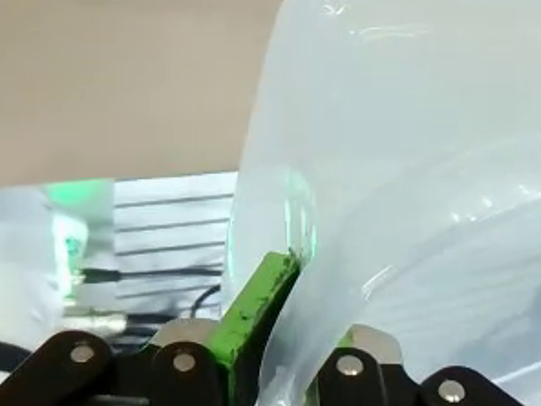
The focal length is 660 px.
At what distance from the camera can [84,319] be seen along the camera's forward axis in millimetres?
572

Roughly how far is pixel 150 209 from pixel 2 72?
291mm

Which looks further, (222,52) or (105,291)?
(105,291)

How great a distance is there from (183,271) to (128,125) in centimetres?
31.5

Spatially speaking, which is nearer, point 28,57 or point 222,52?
point 28,57

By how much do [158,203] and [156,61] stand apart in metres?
0.270

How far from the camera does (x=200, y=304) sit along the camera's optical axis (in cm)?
68.2

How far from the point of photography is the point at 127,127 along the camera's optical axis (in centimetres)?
36.6

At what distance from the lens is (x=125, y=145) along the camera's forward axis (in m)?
0.374

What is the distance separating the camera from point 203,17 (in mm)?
337

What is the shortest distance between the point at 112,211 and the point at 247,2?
0.296 meters

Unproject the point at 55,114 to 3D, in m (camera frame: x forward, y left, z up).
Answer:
(0.345, 0.117, 0.047)

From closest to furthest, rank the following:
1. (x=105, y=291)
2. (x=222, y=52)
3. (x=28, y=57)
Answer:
(x=28, y=57) → (x=222, y=52) → (x=105, y=291)

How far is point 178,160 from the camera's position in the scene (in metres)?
0.392

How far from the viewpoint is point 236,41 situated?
1.153 ft

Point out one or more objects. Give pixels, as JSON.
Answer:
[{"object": "basket wall", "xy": [474, 101]}]

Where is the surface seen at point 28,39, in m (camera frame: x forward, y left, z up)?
(0.312, 0.123, 0.081)

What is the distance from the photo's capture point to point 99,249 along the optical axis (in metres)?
0.588
